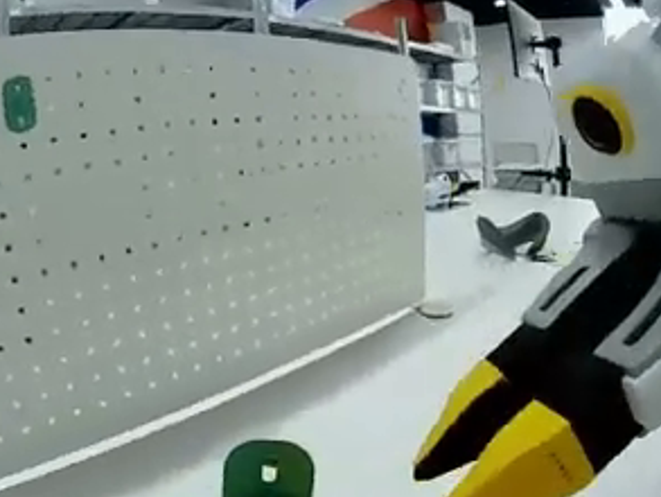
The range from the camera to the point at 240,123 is 45.0 centimeters.
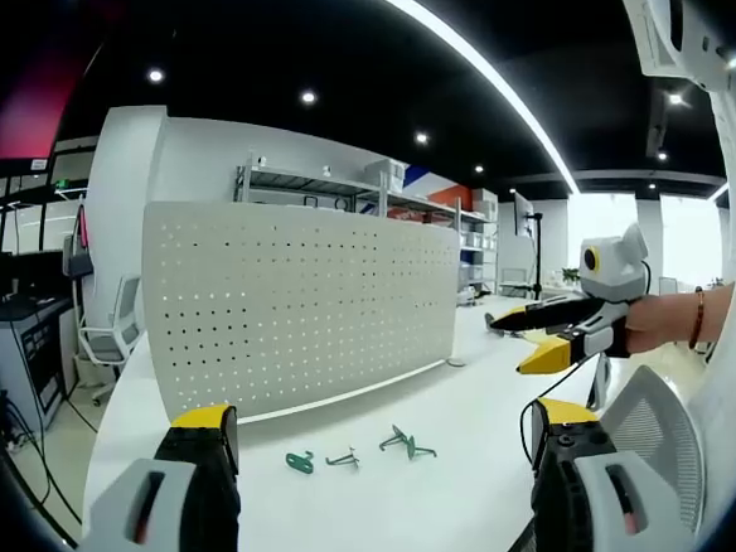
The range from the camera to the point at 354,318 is 51.5 centimeters.
